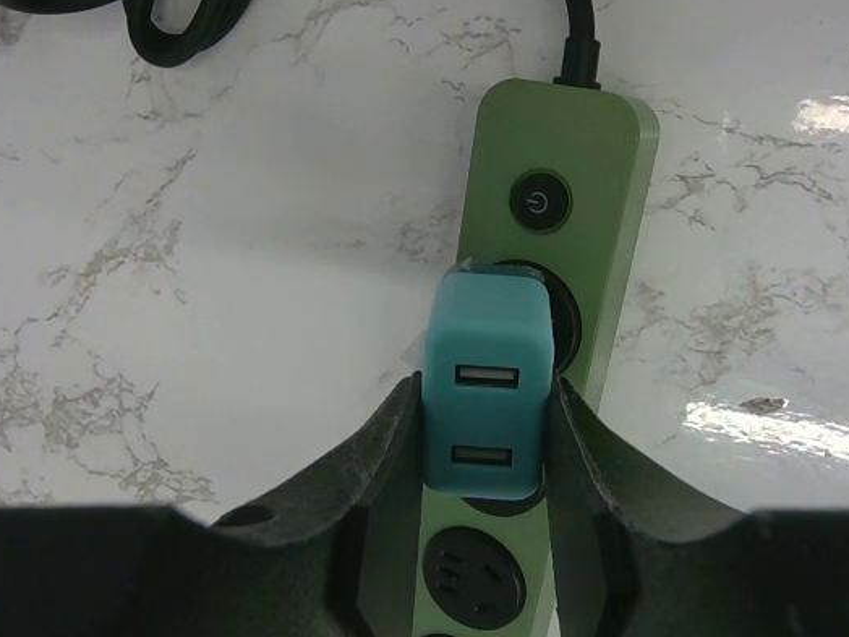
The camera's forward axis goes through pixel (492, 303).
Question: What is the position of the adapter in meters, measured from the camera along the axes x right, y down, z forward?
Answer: (-0.001, 0.019, 0.127)

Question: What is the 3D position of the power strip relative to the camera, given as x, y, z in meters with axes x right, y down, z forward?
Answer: (0.027, -0.028, 0.158)

